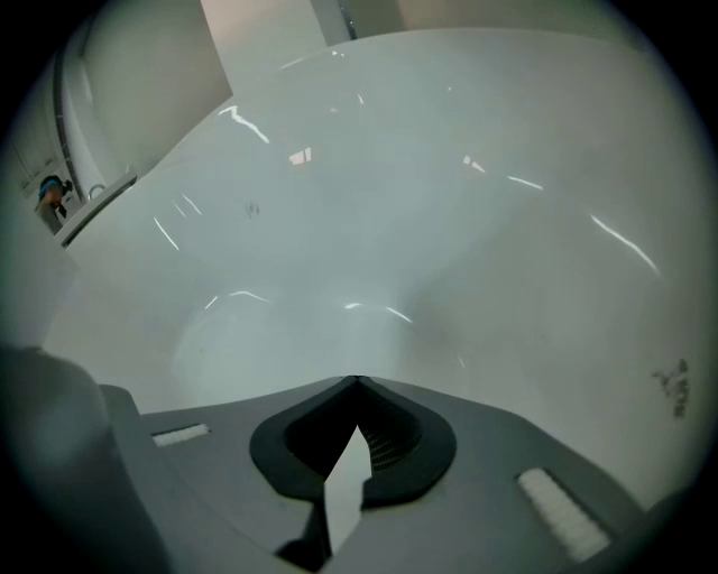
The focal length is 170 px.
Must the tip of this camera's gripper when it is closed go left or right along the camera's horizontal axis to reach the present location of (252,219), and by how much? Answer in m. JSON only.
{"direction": "left", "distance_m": 0.216}

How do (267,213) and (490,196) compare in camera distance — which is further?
(267,213)

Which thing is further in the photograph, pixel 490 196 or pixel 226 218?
pixel 226 218

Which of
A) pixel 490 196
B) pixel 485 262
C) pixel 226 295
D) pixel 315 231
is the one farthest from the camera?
pixel 226 295

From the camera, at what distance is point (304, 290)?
1.177ft

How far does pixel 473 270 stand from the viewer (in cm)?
21.7

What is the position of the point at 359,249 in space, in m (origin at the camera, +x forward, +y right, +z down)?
(0.282, -0.001, -0.069)

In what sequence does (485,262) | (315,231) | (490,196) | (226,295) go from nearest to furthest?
(490,196)
(485,262)
(315,231)
(226,295)

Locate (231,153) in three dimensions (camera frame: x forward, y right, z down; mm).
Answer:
(212, -233, -249)

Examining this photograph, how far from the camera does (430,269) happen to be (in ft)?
0.82

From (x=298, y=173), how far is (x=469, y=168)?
0.23 m

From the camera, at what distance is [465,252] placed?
21.2 cm

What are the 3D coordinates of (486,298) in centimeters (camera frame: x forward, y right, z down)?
(22.3, 19.2, 1.3)

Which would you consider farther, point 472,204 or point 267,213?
point 267,213

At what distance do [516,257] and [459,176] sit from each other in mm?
126

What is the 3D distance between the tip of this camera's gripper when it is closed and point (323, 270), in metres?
0.25

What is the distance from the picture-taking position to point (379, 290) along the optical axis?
0.31 metres

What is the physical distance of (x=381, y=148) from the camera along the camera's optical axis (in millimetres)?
172

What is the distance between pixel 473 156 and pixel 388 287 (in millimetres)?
227

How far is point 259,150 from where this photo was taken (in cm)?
20.6

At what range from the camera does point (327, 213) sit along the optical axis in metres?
0.26

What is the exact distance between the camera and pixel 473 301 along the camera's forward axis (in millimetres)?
235

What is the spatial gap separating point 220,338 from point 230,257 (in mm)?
218

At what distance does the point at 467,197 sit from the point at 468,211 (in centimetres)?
1.7

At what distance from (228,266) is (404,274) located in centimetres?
43.5

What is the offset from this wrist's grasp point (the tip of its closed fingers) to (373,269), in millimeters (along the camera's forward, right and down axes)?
(187, 29, -89)
